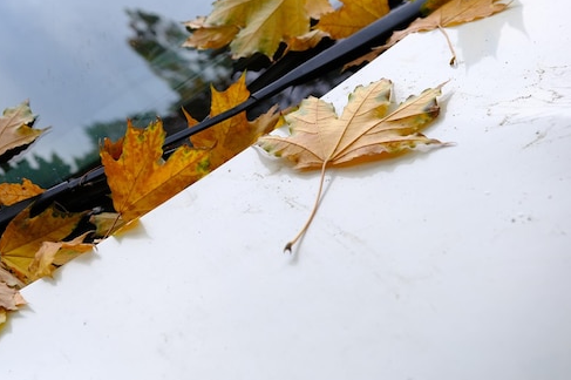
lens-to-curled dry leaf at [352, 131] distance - 32.9 inches.
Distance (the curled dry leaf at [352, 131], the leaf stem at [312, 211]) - 3.3 inches.
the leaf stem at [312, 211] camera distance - 31.1 inches.
